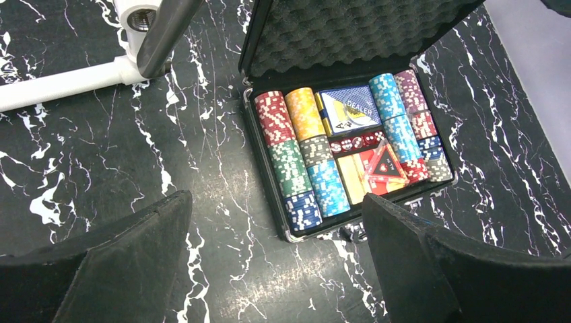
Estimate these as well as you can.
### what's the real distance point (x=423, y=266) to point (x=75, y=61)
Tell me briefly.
Roughly 16.7 in.

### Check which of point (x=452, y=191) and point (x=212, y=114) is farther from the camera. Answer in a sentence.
The more distant is point (x=452, y=191).

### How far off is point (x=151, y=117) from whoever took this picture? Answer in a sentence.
I'd say 14.4 in.

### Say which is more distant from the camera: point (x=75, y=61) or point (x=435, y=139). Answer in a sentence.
Point (x=435, y=139) is the farther one.

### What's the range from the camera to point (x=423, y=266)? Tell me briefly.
Close to 3.5 in.

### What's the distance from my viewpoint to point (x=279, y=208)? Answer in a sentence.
I'd say 14.0 in.

